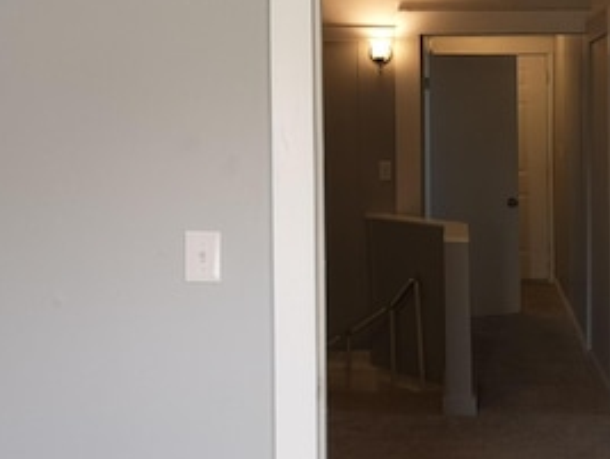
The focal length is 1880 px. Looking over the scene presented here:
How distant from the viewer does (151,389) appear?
4.24 meters

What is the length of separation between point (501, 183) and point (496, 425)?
5.67 m

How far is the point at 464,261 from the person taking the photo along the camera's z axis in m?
9.34

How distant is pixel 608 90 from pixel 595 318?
1.75 metres

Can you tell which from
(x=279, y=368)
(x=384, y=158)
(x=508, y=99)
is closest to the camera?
(x=279, y=368)

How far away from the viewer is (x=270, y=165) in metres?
4.18

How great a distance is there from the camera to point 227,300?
421 centimetres

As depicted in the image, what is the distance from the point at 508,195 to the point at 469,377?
17.6 feet

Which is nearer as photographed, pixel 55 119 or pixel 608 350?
pixel 55 119

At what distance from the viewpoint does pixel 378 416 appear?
9.25 m

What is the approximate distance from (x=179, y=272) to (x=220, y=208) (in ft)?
0.56

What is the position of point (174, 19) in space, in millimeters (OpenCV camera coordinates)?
(-282, -458, 4198)

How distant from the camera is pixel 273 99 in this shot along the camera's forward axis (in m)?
4.16

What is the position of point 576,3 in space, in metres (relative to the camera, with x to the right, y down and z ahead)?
(1.59, -1.32, 11.01)

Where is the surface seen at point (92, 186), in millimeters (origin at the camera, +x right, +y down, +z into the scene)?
(-467, -94, 4233)

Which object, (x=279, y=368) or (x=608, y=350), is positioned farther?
(x=608, y=350)

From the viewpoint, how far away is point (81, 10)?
4216 millimetres

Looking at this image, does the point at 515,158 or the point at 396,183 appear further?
the point at 515,158

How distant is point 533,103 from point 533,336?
4.47 m

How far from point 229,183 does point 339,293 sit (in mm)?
7700

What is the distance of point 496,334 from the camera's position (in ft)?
42.0

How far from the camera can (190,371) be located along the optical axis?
424 cm

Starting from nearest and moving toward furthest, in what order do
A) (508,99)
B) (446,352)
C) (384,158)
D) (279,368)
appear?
(279,368) → (446,352) → (384,158) → (508,99)
